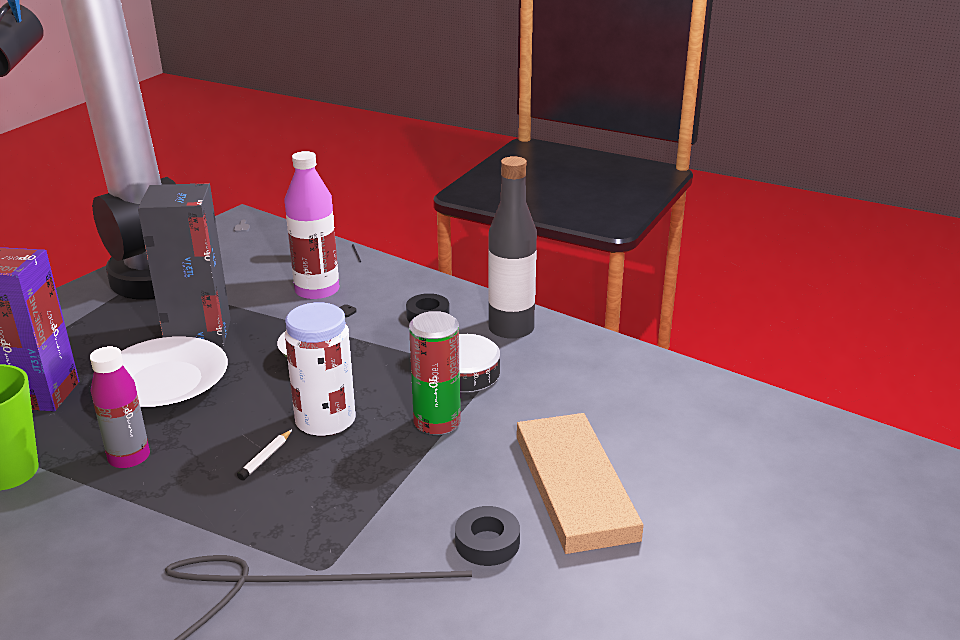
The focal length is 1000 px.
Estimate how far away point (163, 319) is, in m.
1.25
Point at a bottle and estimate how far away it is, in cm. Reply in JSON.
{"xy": [512, 256], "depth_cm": 123.0}
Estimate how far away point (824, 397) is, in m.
2.23
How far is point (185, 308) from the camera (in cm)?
124.4
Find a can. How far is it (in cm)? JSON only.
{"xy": [435, 372], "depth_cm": 106.7}
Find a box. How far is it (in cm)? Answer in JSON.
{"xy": [578, 484], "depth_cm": 100.8}
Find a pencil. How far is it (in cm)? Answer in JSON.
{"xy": [263, 456], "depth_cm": 107.1}
